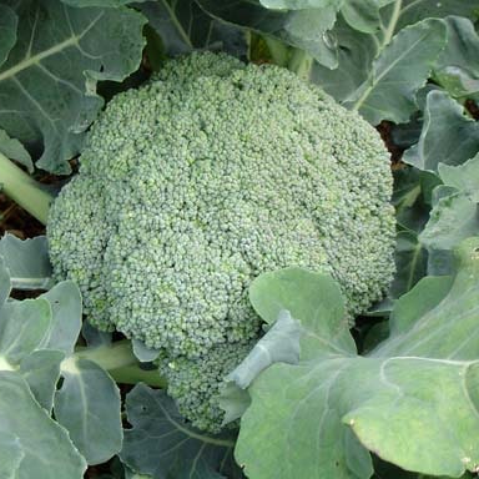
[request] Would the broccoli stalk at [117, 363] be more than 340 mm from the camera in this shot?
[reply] Yes
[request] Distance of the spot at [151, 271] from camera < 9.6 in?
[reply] No
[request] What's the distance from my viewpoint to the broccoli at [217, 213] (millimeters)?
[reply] The broccoli at [217, 213] sits about 601 mm away.
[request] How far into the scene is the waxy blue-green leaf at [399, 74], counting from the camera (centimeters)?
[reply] 65.1 cm from the camera.
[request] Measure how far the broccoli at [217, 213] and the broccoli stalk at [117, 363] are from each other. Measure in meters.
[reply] Just about 0.094 m.
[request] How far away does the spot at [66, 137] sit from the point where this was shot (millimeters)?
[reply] Maybe 656 mm.
